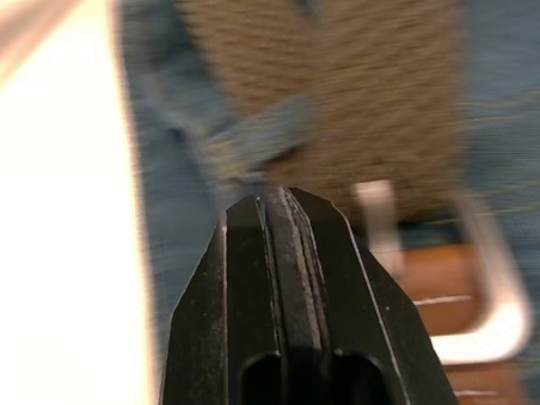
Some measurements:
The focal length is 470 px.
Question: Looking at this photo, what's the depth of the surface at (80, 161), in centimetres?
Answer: Roughly 18 centimetres from the viewpoint.

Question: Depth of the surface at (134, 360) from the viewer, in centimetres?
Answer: It's 12 centimetres away.

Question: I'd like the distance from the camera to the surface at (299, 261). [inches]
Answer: I'd say 3 inches.

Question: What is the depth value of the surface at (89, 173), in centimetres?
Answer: Somewhere near 17 centimetres.

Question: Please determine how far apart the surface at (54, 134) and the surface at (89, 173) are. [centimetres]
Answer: 4 centimetres or so.

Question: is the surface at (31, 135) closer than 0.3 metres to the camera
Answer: yes

